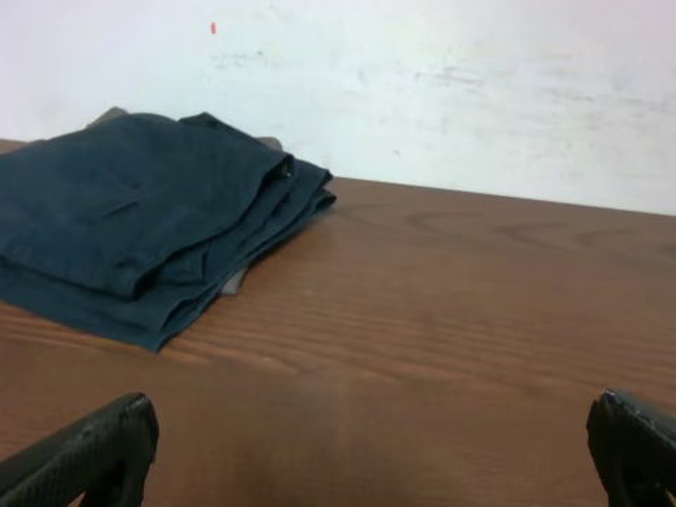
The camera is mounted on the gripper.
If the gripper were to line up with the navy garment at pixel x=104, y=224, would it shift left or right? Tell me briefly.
Should be left.
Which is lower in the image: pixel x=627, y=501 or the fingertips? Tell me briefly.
Pixel x=627, y=501 is lower in the image.
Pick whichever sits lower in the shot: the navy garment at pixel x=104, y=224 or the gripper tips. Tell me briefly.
In the shot, the gripper tips appear lower than the navy garment at pixel x=104, y=224.
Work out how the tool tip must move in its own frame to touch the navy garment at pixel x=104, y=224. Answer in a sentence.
Move 223 mm to the left, 71 mm down and 277 mm forward.
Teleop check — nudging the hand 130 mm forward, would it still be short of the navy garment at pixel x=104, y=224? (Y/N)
Y.
